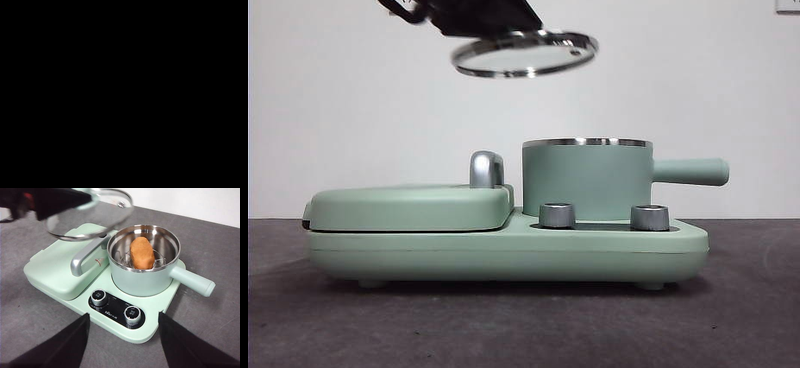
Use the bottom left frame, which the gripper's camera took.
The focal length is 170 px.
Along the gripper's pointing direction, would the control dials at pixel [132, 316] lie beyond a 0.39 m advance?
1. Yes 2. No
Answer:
2. No
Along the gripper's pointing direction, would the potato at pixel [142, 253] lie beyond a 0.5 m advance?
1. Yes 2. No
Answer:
2. No
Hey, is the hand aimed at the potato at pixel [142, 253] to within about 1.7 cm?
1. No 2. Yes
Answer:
1. No
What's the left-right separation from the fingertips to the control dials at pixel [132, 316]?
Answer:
0.7 in to the right
